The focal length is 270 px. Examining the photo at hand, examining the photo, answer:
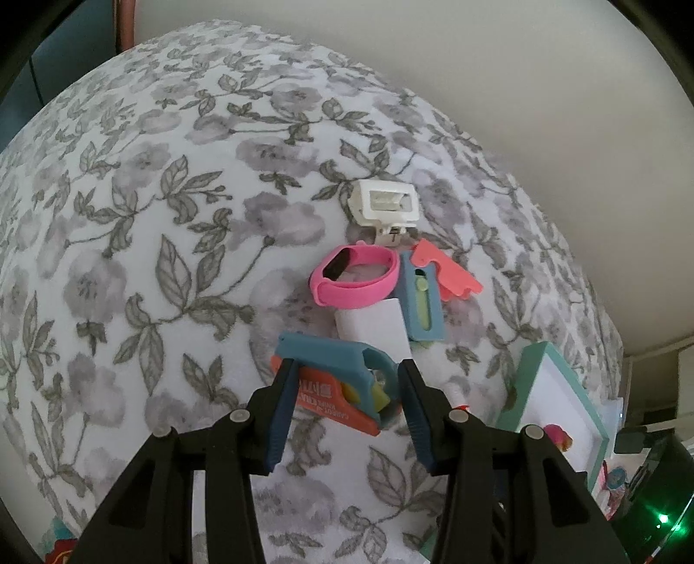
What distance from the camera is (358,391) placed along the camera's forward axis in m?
0.099

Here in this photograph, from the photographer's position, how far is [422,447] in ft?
0.240

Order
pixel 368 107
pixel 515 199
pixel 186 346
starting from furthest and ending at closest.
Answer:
pixel 515 199 > pixel 368 107 > pixel 186 346

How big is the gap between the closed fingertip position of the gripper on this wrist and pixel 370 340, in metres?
0.034

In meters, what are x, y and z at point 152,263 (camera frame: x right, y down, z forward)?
(-0.140, -0.026, 0.156)

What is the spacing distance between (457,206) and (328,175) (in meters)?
0.140

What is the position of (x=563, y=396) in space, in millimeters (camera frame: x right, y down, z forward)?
(268, 121, 229)

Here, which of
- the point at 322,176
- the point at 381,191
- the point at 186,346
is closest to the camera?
the point at 186,346

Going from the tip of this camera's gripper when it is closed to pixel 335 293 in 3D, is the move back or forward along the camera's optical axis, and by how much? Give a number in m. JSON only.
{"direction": "forward", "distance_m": 0.027}

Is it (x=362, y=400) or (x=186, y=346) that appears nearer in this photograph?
(x=362, y=400)

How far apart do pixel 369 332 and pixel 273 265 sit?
8.2 cm

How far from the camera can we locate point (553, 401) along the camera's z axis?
0.729ft

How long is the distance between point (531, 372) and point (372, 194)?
0.212 meters

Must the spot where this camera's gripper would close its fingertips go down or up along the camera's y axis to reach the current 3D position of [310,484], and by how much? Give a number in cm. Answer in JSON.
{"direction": "down", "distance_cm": 8.9}

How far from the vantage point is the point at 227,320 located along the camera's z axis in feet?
0.534

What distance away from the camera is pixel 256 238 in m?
0.185

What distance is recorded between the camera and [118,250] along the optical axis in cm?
14.8

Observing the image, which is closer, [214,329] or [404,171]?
[214,329]

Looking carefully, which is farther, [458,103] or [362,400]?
[458,103]

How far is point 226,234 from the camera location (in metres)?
0.179

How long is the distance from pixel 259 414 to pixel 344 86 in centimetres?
38.7

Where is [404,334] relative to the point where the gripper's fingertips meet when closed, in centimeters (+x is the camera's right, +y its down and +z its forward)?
(3.9, -1.1, 4.0)

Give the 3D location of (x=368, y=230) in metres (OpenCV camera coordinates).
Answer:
(0.019, -0.056, 0.215)

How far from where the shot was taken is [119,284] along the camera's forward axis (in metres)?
0.143

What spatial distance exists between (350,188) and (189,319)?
17.0 cm

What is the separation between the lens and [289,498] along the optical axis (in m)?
0.138

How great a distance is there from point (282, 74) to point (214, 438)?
40.2 cm
